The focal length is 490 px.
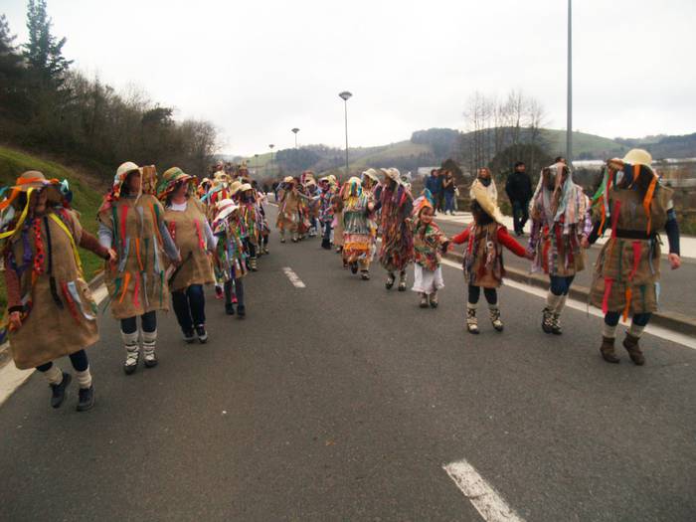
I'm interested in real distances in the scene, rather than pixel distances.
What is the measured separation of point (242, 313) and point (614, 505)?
5.01 metres

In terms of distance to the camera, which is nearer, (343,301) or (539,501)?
(539,501)

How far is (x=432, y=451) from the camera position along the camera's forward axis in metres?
3.21

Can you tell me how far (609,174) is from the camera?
15.1 feet

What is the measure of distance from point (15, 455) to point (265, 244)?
10645 mm

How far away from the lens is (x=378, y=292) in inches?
313

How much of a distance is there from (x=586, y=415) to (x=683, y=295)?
152 inches

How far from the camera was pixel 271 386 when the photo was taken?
435cm

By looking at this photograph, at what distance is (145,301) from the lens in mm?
4668

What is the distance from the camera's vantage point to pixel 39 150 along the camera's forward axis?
32438 mm

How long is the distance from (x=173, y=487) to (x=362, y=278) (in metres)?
6.42

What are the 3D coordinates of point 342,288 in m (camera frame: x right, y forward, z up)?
(-0.09, 8.34, -0.48)

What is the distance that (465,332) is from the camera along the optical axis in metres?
5.66

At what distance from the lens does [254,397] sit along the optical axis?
4.14 meters

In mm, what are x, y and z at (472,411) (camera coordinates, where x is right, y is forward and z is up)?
(959, 3746, -1154)

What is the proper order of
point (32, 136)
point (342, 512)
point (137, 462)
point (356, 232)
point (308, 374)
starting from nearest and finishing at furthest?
1. point (342, 512)
2. point (137, 462)
3. point (308, 374)
4. point (356, 232)
5. point (32, 136)

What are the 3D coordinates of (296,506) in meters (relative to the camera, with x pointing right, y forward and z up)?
(-0.29, 2.73, -1.38)

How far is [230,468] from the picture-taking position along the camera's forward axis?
3.12 meters

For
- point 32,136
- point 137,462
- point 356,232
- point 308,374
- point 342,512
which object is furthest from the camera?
point 32,136

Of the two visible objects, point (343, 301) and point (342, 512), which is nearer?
point (342, 512)

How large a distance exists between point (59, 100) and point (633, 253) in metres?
40.7

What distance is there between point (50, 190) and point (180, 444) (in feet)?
7.35

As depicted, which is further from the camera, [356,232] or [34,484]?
[356,232]
